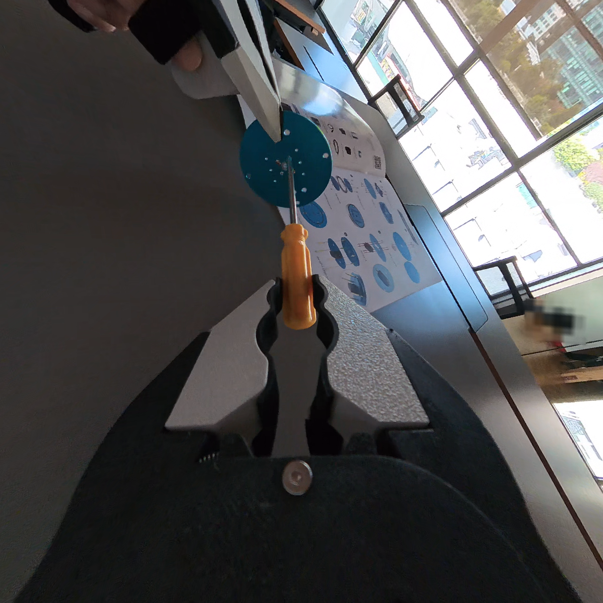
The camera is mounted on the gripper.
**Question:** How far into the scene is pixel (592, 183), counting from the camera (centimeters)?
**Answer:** about 229.3 cm

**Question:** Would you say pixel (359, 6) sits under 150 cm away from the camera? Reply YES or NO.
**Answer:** NO

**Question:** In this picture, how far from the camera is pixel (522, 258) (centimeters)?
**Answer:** about 276.5 cm

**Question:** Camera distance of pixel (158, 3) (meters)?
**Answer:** about 0.133 m

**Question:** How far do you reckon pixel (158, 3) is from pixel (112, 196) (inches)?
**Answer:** about 4.2 in

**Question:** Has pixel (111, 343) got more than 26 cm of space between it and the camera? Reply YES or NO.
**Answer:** NO

